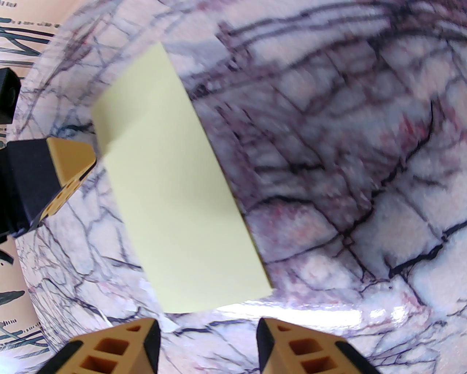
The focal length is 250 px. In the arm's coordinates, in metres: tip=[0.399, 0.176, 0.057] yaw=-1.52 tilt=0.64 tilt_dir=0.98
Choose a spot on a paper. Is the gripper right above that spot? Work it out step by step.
Paper: pixel (190, 238)
Going straight down, the gripper lands at: (263, 264)
Offset right in the picture ≈ -0.051 m
Offset up in the picture ≈ 0.009 m
Picture right, in the arm's axes = (cos(yaw), sin(yaw)) = (cos(-1.52), sin(-1.52)) = (0.051, -0.999)
Picture up, in the arm's axes = (-sin(yaw), cos(yaw)) = (0.999, 0.051)
Move = offset right × picture right + offset up × picture up = -0.051 × (0.051, -0.999) + 0.009 × (0.999, 0.051) = (0.006, 0.051) m
Goal = tip + move = (0.399, 0.176) + (0.006, 0.051) = (0.405, 0.227) m
Distance to move = √(0.006² + 0.051²) = 0.051 m
Lined up (within 0.02 m)? 0.051 ≥ 0.02, so no
